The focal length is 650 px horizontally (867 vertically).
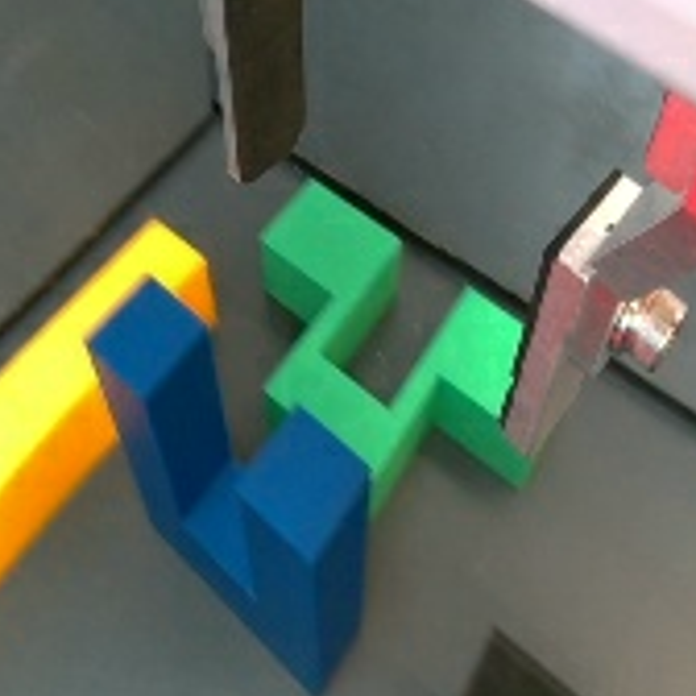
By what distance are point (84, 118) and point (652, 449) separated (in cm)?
33.5

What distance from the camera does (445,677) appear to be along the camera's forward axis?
0.866ft

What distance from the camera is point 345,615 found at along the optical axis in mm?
238

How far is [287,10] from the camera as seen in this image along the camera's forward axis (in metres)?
0.13

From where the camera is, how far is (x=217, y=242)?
38.1 centimetres

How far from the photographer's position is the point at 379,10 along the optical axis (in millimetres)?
367

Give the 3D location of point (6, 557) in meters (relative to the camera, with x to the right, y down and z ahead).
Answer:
(-0.150, 0.069, 0.279)

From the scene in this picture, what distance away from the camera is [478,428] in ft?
1.00

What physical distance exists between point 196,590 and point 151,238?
0.14 m

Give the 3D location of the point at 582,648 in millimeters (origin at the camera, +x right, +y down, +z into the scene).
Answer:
(100, 96, 271)

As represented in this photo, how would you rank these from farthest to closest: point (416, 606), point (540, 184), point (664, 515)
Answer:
point (540, 184) > point (664, 515) > point (416, 606)

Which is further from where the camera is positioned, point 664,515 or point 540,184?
point 540,184

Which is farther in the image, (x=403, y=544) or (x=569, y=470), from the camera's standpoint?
(x=569, y=470)

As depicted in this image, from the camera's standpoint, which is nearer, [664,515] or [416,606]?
[416,606]

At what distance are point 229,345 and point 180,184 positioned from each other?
0.340 ft

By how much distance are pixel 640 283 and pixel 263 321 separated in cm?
26.6

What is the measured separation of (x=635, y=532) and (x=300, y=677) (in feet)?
0.53

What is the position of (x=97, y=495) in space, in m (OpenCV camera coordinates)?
(-0.118, 0.052, 0.301)

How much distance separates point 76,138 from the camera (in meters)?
0.37

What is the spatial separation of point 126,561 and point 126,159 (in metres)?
0.19

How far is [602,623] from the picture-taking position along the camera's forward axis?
277 mm

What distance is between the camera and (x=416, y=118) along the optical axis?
1.214ft

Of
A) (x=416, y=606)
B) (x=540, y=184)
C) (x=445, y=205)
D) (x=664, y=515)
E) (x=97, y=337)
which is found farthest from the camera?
(x=445, y=205)
